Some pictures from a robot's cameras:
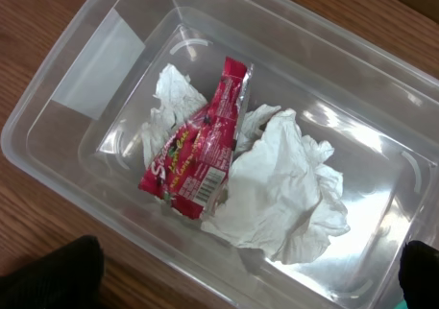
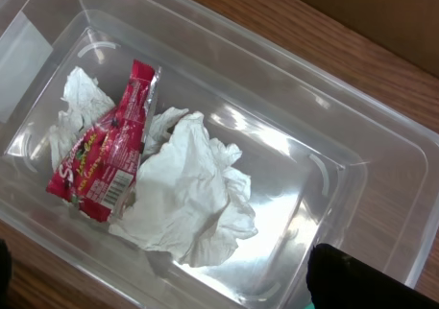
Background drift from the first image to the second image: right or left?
left
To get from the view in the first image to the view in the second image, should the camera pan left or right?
right
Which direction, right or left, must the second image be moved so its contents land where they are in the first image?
right
